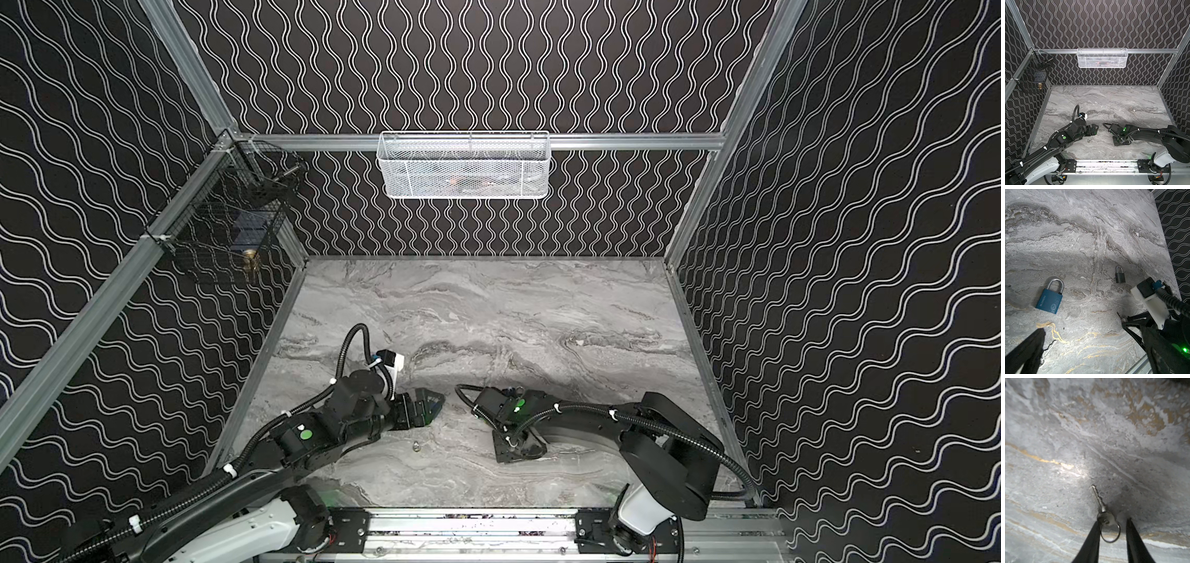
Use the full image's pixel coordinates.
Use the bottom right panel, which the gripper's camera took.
real distance the small silver key @ (1098, 498) to the marble table @ (1034, 425):
6.8 cm
the spot at pixel (1082, 510) → the spot at pixel (1189, 482) length:
9.1 cm
the spot at pixel (1082, 510) depth beyond the spot at pixel (1126, 452):
2.5 cm
the small silver key @ (1098, 498) z-depth:
8.9 cm
